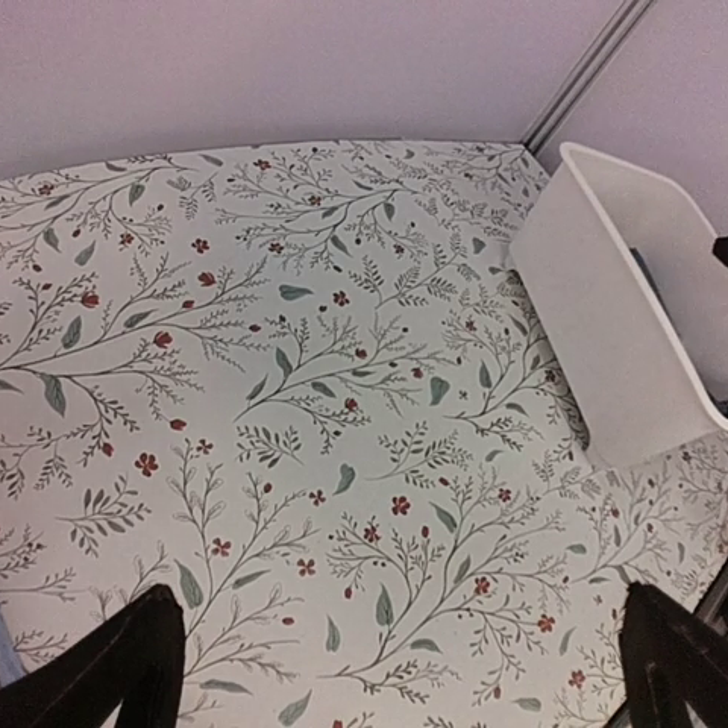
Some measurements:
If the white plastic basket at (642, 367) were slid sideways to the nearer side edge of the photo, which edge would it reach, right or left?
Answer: right
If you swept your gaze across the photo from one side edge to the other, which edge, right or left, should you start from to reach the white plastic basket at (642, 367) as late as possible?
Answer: left
